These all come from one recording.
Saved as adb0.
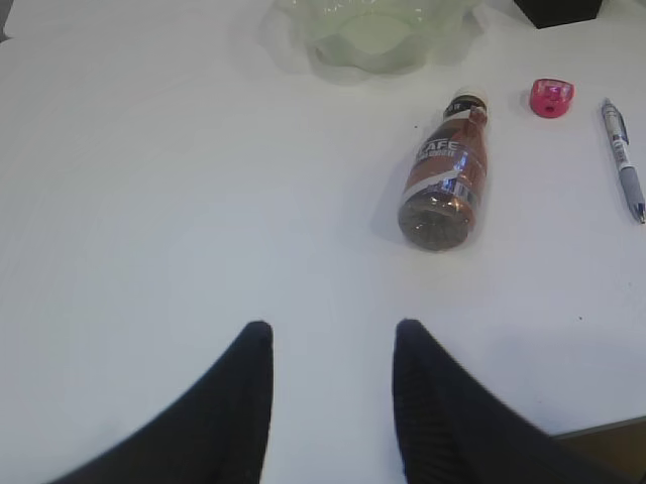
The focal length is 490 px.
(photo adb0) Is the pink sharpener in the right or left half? Right.
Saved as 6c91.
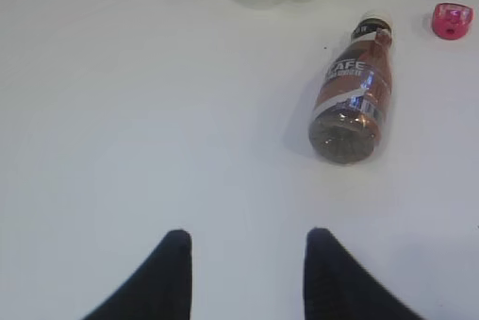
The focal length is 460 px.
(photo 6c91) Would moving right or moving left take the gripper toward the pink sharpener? Right.
